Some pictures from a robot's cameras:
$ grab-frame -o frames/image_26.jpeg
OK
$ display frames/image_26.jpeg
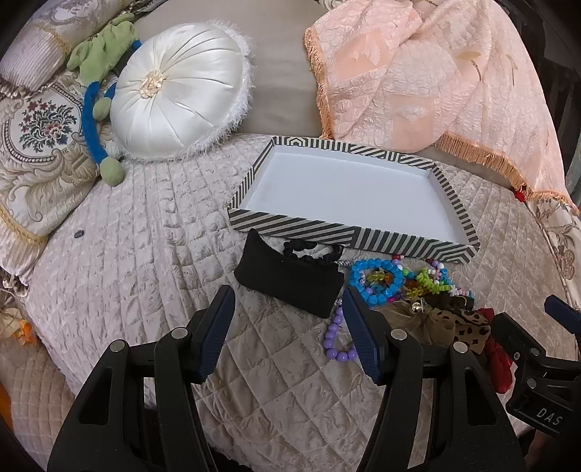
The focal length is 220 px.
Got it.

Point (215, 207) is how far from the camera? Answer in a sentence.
The camera sees point (215, 207) at a depth of 12.5 inches.
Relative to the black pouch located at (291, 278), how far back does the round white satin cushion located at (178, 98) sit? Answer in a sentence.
The range offset of the round white satin cushion located at (178, 98) beyond the black pouch located at (291, 278) is 5.7 inches.
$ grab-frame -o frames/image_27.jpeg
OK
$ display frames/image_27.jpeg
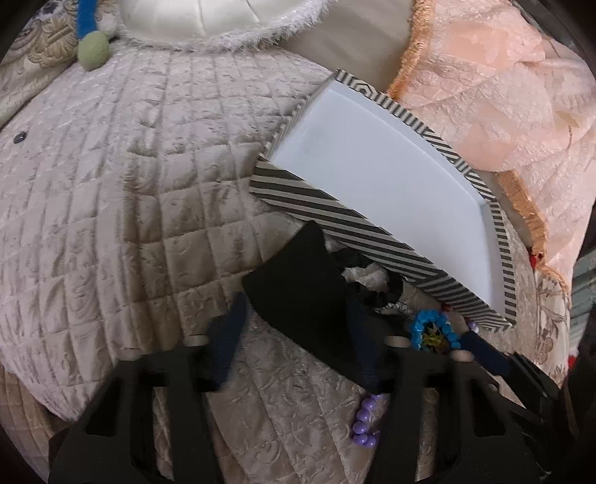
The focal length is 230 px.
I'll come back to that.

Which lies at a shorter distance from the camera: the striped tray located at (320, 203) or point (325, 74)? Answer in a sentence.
Of the two, the striped tray located at (320, 203) and point (325, 74), the one nearest the camera is the striped tray located at (320, 203).
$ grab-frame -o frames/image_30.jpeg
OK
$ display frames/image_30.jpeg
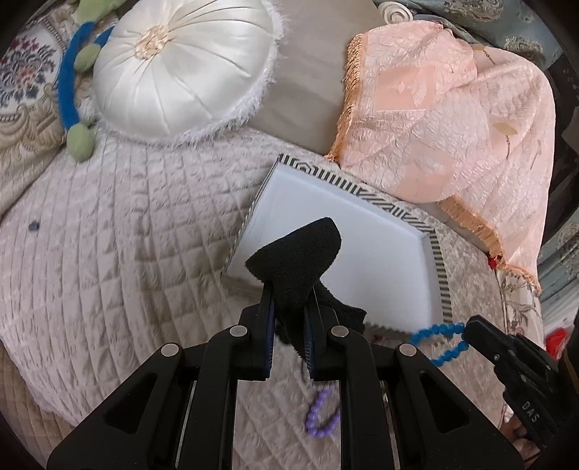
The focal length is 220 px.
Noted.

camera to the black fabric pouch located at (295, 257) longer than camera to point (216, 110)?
no
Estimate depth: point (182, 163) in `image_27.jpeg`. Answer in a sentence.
Point (182, 163) in `image_27.jpeg` lies at roughly 5.9 inches from the camera.
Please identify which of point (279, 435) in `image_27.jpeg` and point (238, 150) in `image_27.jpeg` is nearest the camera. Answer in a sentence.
Of point (279, 435) in `image_27.jpeg` and point (238, 150) in `image_27.jpeg`, nearest the camera position is point (279, 435) in `image_27.jpeg`.
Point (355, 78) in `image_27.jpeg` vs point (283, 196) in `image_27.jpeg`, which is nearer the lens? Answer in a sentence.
In the depth comparison of point (355, 78) in `image_27.jpeg` and point (283, 196) in `image_27.jpeg`, the closer one is point (283, 196) in `image_27.jpeg`.
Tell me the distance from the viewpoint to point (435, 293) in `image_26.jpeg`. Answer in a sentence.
Point (435, 293) in `image_26.jpeg` appears at a camera distance of 7.5 inches.
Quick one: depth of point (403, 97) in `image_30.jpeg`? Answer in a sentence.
From the lens, point (403, 97) in `image_30.jpeg` is about 12.2 inches away.
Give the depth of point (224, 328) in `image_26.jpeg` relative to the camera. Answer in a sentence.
From where the picture was taken, point (224, 328) in `image_26.jpeg` is about 3.7 inches away.
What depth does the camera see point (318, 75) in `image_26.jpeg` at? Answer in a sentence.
Point (318, 75) in `image_26.jpeg` is at a depth of 15.8 inches.
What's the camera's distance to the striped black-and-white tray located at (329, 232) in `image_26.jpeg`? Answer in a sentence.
The range from the camera to the striped black-and-white tray located at (329, 232) in `image_26.jpeg` is 9.6 inches.
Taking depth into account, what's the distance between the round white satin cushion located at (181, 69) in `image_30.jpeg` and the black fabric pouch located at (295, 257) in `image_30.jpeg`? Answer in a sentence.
The straight-line distance between the round white satin cushion located at (181, 69) in `image_30.jpeg` and the black fabric pouch located at (295, 257) in `image_30.jpeg` is 13.3 inches.
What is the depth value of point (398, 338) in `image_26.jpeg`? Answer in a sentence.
The image puts point (398, 338) in `image_26.jpeg` at a depth of 2.8 inches.
